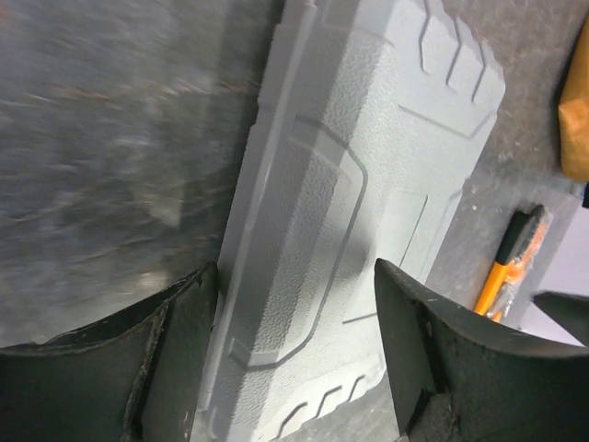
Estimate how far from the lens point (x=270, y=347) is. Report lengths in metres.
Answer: 0.13
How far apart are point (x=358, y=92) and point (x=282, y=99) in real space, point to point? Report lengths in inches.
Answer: 1
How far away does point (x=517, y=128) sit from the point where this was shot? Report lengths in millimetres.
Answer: 328
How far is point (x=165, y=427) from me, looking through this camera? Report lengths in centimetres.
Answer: 9
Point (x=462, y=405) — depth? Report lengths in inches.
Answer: 3
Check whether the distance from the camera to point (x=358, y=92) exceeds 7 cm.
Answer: Yes.
